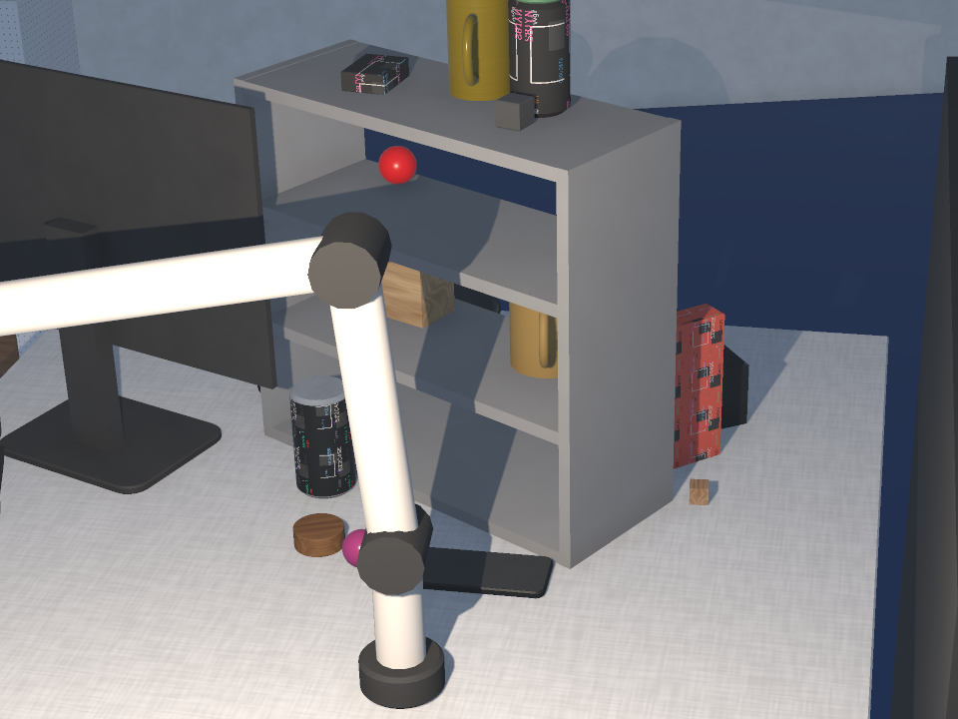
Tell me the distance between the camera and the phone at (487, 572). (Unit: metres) 1.92
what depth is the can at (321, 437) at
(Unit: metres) 2.04
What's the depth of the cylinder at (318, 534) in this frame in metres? 1.97
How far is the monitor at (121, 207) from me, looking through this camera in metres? 2.03
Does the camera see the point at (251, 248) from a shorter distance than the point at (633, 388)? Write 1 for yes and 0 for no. 1
